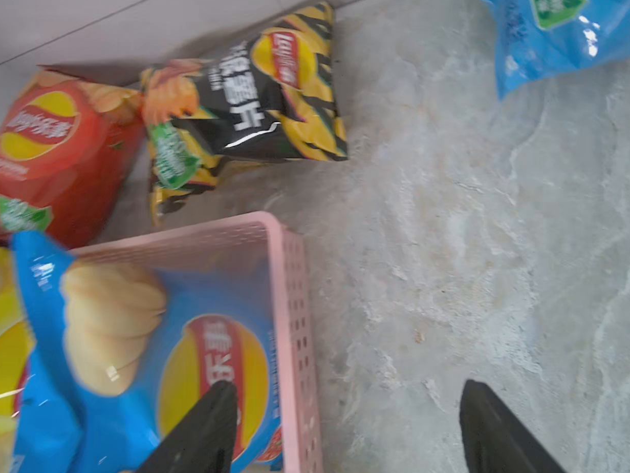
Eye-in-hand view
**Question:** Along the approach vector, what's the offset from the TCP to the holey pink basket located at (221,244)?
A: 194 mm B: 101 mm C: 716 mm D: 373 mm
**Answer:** A: 194 mm

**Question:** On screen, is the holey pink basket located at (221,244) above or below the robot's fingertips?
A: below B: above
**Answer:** B: above

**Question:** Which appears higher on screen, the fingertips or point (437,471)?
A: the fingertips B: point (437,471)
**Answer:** A: the fingertips

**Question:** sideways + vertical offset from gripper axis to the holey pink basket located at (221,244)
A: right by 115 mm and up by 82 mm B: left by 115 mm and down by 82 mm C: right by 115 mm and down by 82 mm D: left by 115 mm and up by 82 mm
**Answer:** B: left by 115 mm and down by 82 mm

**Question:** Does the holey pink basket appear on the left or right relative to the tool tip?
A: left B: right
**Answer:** A: left

